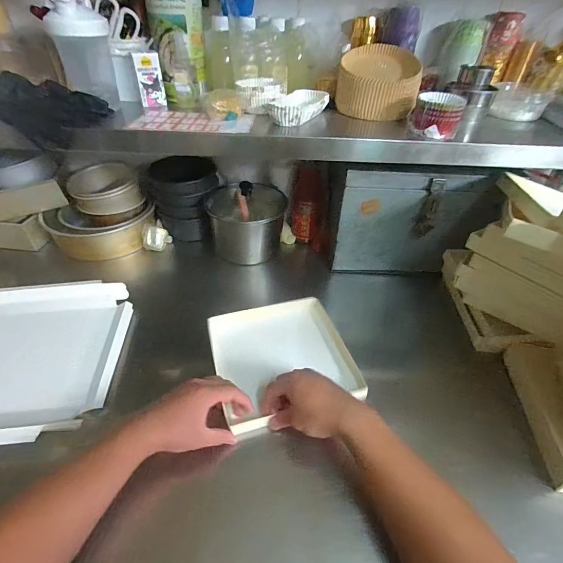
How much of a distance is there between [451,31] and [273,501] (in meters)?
0.914

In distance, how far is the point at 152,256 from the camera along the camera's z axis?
85.1 cm

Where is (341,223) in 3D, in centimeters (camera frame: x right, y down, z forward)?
(12.8, -12.2, 70.7)

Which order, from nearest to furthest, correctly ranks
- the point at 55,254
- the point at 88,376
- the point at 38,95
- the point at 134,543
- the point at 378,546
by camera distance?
the point at 378,546 → the point at 134,543 → the point at 88,376 → the point at 38,95 → the point at 55,254

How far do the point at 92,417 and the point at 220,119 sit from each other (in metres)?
0.530

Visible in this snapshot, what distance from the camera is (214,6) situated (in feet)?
2.178

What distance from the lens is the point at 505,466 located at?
0.497m

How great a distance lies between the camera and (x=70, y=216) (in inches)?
32.92

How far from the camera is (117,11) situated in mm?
582

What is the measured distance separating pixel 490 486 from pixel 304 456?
27.2 cm

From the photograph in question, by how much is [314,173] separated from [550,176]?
1.981ft

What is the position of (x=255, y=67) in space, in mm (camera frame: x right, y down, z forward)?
(-52, -423, 660)

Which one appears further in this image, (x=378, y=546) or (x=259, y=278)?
(x=259, y=278)

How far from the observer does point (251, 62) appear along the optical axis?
2.182 feet

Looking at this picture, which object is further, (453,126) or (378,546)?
(453,126)

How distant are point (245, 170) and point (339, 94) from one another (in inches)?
12.93

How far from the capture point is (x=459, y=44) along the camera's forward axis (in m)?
0.653

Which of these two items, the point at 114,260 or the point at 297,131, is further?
the point at 114,260

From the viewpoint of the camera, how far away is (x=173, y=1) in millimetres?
579

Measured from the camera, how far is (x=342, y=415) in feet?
1.361

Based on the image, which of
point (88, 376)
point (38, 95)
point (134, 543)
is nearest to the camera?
point (134, 543)

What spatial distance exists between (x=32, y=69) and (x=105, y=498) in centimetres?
73.5

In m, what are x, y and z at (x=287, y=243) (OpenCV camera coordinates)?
(0.015, -0.097, 0.860)
